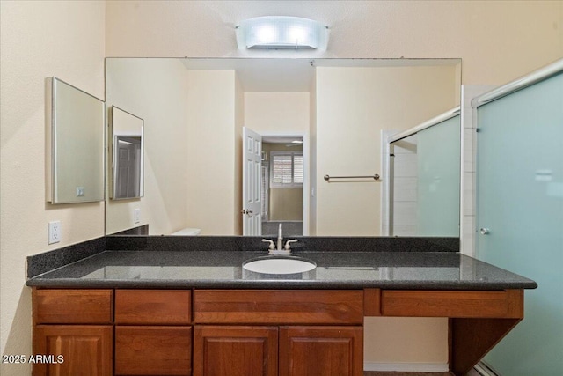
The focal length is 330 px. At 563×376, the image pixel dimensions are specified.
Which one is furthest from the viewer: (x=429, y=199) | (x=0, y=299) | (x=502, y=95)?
(x=429, y=199)

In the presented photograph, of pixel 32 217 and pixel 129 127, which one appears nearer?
pixel 32 217

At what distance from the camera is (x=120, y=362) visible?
139cm

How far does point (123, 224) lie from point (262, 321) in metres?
1.07

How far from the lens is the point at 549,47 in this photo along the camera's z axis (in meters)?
1.92

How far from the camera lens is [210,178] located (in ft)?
6.54

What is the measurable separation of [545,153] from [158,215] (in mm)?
2011

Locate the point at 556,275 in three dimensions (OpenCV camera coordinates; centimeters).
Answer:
(122, 39, 148)

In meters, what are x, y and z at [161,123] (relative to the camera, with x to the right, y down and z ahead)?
(-0.72, -0.39, 2.01)

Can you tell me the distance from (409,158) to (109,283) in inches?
66.3

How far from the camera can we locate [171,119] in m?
2.01

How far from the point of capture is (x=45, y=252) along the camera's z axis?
1440mm

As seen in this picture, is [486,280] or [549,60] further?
[549,60]

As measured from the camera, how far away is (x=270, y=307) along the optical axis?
138 cm

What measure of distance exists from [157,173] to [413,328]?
5.98 feet

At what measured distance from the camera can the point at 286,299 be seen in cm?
138

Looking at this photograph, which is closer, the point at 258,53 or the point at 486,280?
the point at 486,280

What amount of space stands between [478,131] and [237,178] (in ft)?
4.65

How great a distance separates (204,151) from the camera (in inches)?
78.8

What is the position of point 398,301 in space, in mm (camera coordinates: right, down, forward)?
(489, 473, 1389)

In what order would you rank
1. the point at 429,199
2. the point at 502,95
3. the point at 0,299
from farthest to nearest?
the point at 429,199
the point at 502,95
the point at 0,299

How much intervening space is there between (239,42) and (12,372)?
1.89m

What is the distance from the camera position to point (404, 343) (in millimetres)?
2045
